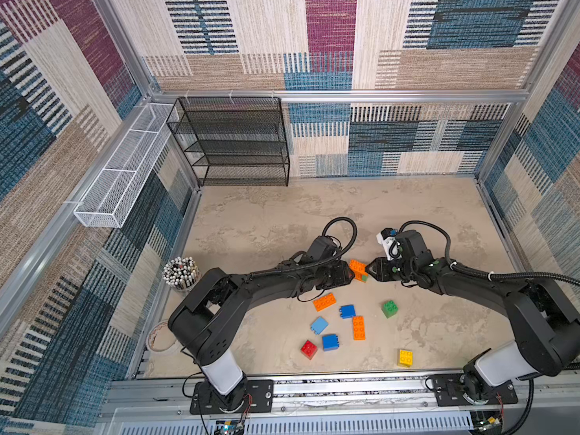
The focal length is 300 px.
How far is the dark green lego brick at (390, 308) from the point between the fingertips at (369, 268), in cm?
12.7
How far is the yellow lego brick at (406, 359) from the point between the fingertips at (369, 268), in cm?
26.0
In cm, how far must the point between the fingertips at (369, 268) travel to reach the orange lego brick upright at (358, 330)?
17.9
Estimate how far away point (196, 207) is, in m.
1.165
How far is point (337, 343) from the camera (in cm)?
81.7
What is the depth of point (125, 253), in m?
0.840
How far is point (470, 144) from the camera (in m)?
1.157
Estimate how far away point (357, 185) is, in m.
1.228
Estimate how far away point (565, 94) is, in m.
0.823
